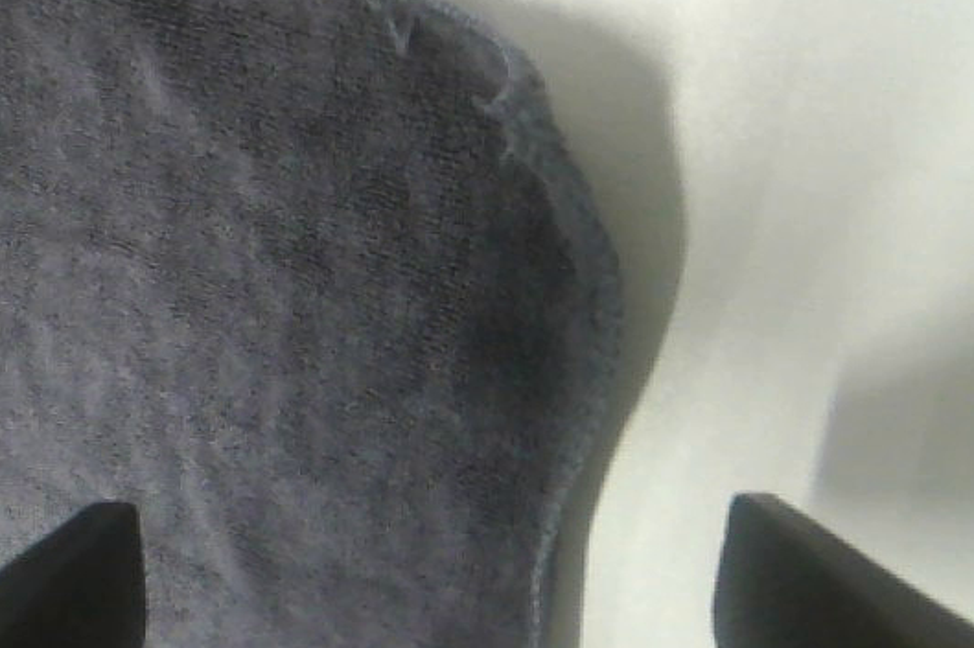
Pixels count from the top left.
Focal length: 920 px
Prompt: Compute the lateral displacement of the dark grey cloth @ 223,242 from the center of the fingertips. Measure in millimeters. Return JSON. Count right as positive.
Response: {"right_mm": -39}

Prompt: From the gripper's perspective, how far above or below its aim is the dark grey cloth @ 223,242 in millimeters? Return JSON. Positive means down.
Response: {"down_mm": -22}

Prompt: Camera-to-dark grey cloth @ 223,242 range in millimeters? Return JSON.
Response: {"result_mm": 185}

